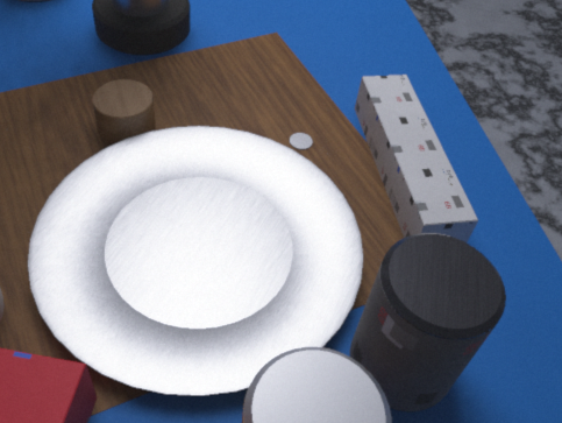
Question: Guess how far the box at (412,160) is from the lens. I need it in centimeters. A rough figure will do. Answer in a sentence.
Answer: Looking through the camera, the box at (412,160) is about 52 cm away.

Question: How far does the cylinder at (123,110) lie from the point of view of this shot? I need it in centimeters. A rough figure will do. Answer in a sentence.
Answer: Relative to the camera, the cylinder at (123,110) sits at a depth of 54 cm.

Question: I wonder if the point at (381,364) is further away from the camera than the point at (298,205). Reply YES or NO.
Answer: NO

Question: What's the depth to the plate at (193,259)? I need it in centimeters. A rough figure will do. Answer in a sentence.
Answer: In camera coordinates, the plate at (193,259) has a depth of 48 cm.

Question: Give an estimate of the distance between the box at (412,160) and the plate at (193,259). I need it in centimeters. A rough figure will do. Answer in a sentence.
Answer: The Euclidean distance from the box at (412,160) to the plate at (193,259) measures 20 cm.

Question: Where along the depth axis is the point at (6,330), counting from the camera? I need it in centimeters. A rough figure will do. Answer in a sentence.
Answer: By my estimate, the point at (6,330) is 43 cm from the camera.

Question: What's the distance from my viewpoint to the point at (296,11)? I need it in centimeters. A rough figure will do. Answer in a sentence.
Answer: In this image, the depth of the point at (296,11) is roughly 73 cm.

